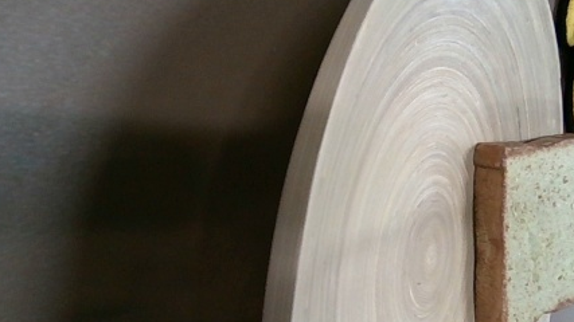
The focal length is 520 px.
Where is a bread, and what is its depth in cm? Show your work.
Location: (546, 189)
Edges: (545, 137), (545, 313)
Size in pixels = 313 - 137 = 176 px
Actual size ≈ 10.7 cm
Depth = focal length * actual size / size in pixels = 520 * 10.7 / 176 = 31.6 cm
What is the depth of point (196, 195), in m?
0.164
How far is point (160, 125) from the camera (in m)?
0.152
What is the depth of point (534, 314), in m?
0.309
